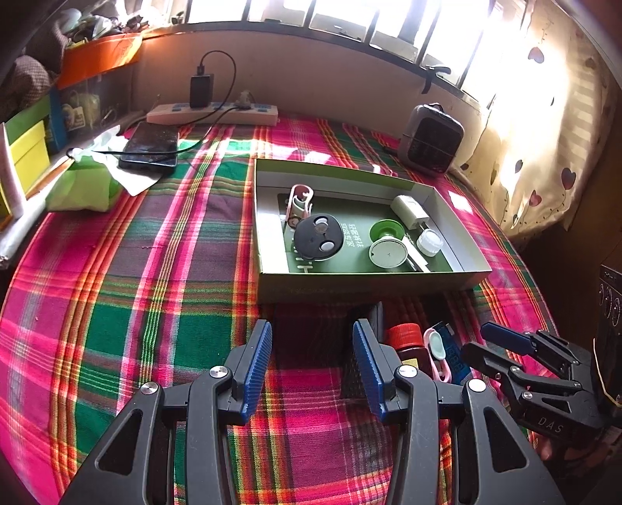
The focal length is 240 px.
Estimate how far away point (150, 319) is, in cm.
13.4
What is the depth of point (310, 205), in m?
0.22
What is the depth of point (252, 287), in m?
0.17
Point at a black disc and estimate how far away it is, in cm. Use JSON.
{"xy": [318, 235], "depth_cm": 19.4}
